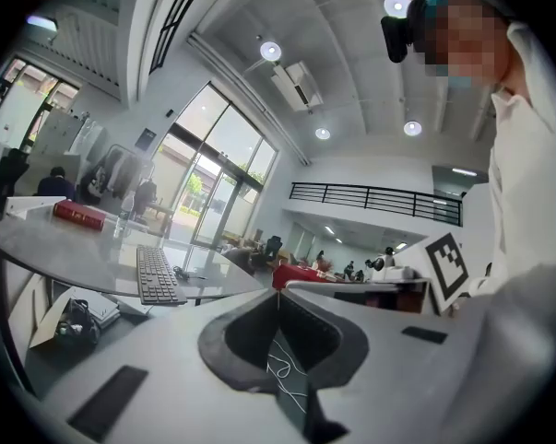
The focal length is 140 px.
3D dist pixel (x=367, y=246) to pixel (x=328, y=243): 1.99 m
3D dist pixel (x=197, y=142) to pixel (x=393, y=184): 6.04 m
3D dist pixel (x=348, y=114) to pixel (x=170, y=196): 6.15 m
